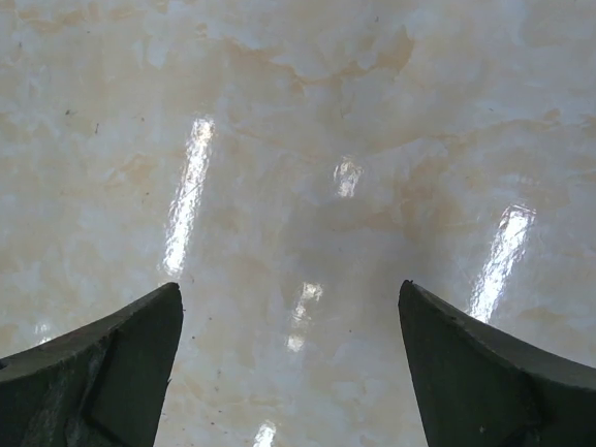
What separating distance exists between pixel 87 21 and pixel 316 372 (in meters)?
0.25

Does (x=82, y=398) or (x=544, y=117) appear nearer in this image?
(x=82, y=398)

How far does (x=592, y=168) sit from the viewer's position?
0.601ft

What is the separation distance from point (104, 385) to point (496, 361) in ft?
0.27

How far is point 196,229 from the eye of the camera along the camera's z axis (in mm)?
240

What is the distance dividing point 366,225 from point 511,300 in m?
0.08

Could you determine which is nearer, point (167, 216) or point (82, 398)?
point (82, 398)

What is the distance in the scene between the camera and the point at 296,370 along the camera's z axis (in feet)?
0.76

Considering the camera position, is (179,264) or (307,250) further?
(179,264)

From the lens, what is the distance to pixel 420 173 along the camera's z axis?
0.20m

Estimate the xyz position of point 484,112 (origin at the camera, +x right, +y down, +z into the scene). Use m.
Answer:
(0.089, -0.053, 0.193)

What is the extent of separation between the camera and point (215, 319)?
0.24 metres

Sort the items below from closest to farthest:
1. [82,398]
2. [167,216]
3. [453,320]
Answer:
[82,398] → [453,320] → [167,216]

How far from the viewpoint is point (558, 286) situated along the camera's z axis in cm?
19.1

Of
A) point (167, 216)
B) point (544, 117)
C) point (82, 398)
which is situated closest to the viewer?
point (82, 398)

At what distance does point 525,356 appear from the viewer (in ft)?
0.27

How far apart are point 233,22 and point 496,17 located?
5.18 inches

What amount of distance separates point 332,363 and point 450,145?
0.13 metres

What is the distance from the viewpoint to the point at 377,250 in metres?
0.21

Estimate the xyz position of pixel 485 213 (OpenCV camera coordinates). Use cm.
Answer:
(9.2, -0.5, 19.7)

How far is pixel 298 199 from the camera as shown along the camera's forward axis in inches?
8.72

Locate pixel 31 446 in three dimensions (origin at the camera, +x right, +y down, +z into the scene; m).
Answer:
(-0.042, 0.035, 0.063)
